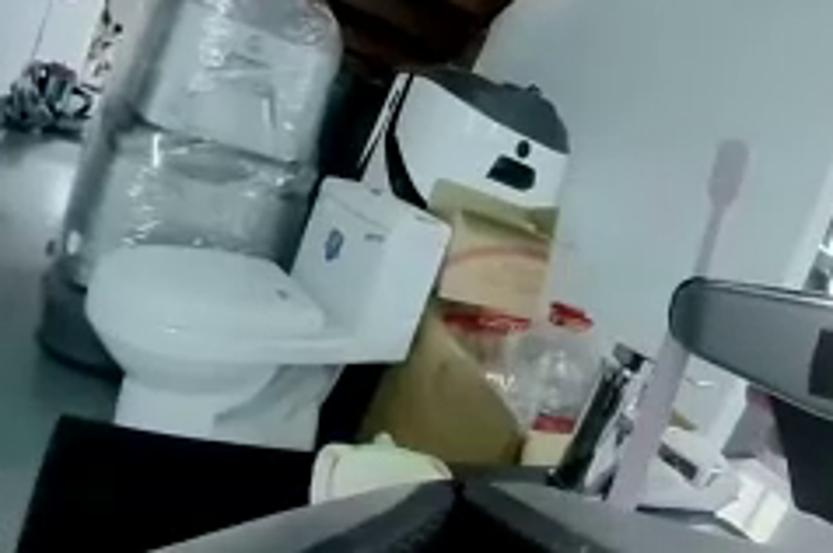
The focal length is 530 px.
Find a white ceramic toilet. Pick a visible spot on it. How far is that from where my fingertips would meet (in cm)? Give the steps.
Where the fingertips would meet: pixel (487, 473), depth ≈ 11.0 cm
White ceramic toilet: pixel (222, 344), depth ≈ 91.6 cm
Forward = object depth − fingertip depth = 91.6 − 11.0 = 80.6 cm
Right of the fingertips ≈ -42.7 cm
Down from the fingertips ≈ 15.9 cm
Straight-line distance = √(forward² + right² + down²) = √(80.6² + (-42.7)² + 15.9²) = 92.6 cm
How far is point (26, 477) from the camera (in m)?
0.834
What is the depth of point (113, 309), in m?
0.851
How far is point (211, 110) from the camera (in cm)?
119.9
